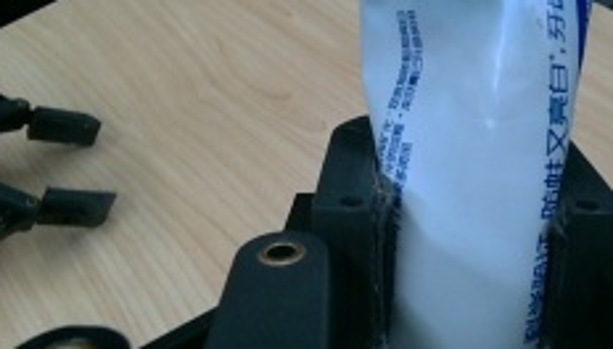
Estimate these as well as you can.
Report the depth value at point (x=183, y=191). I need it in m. 0.384 m
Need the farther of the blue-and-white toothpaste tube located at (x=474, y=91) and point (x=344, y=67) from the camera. Point (x=344, y=67)
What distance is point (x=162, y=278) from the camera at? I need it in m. 0.349 m
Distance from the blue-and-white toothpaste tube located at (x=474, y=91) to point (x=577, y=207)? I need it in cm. 2.1 cm
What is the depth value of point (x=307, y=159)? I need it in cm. 38.0 cm
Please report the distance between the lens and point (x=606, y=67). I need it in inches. 15.0 in
